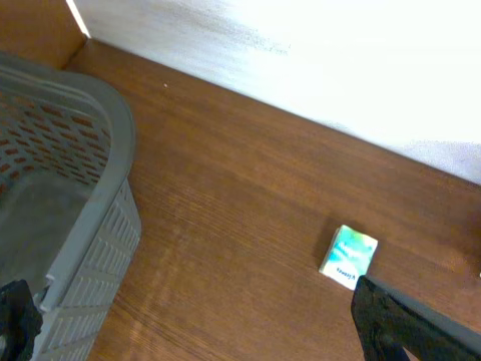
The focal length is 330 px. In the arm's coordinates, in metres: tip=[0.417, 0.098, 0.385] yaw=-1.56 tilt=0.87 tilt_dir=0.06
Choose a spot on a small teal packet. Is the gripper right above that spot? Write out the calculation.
Small teal packet: pixel (353, 246)
Where the gripper would land: (211, 316)
Offset right in the image ≈ 0.203 m
Offset up in the image ≈ 0.093 m
Image right, in the arm's axes = (cos(yaw), sin(yaw)) = (cos(-1.56), sin(-1.56)) = (0.011, -1.000)
Image up, in the arm's axes = (-sin(yaw), cos(yaw)) = (1.000, 0.011)
Move = offset right × image right + offset up × image up = 0.203 × (0.011, -1.000) + 0.093 × (1.000, 0.011) = (0.095, -0.202) m
Goal = tip + move = (0.417, 0.098) + (0.095, -0.202) = (0.512, -0.104) m
Distance to move = √(0.095² + (-0.202)²) = 0.223 m
Lined up (within 0.02 m)? 0.223 ≥ 0.02, so no
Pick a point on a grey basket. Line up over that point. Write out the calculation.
Grey basket: pixel (4, 131)
Where the gripper would land: (211, 316)
Offset right in the image ≈ -0.270 m
Offset up in the image ≈ 0.223 m
Image right, in the arm's axes = (cos(yaw), sin(yaw)) = (cos(-1.56), sin(-1.56)) = (0.011, -1.000)
Image up, in the arm's axes = (-sin(yaw), cos(yaw)) = (1.000, 0.011)
Move = offset right × image right + offset up × image up = -0.270 × (0.011, -1.000) + 0.223 × (1.000, 0.011) = (0.220, 0.272) m
Goal = tip + move = (0.417, 0.098) + (0.220, 0.272) = (0.637, 0.370) m
Distance to move = √(0.220² + 0.272²) = 0.350 m
Lined up already (within 0.02 m)? 0.350 ≥ 0.02, so no
